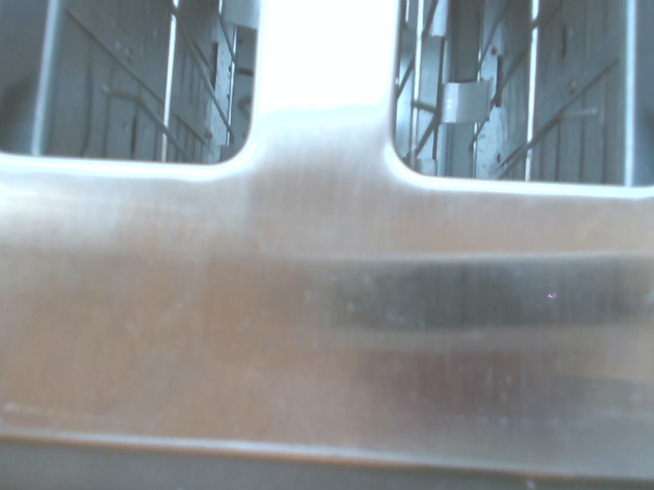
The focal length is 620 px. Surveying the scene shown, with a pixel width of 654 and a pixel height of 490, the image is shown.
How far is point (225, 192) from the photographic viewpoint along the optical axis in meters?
0.081

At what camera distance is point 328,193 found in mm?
80

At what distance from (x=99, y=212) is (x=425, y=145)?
0.172 metres

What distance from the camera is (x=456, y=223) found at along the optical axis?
0.079m

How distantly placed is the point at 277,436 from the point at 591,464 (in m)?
0.039

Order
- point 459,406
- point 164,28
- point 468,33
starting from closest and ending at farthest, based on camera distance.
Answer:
point 459,406, point 164,28, point 468,33

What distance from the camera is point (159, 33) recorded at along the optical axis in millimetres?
177

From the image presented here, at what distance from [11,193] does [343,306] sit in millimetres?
46

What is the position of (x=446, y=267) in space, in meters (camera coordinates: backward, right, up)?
(-0.079, 0.015, -0.004)

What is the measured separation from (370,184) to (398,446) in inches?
1.31

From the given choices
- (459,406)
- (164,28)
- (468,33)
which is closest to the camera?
(459,406)

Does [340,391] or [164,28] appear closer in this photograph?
[340,391]

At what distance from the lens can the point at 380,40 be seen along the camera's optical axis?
0.082 m

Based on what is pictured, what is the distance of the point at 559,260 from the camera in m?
0.078

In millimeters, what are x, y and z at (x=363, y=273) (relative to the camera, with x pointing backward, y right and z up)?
(-79, 4, -4)

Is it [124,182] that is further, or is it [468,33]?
[468,33]

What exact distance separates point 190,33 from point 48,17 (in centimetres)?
11.0

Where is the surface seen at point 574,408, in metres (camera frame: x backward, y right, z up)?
(-0.077, 0.030, -0.021)

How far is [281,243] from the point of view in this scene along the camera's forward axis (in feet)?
0.262

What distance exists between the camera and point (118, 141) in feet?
0.501

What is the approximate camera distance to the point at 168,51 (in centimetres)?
18.4

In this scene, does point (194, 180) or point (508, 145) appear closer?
point (194, 180)

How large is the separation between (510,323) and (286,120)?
3.9 cm
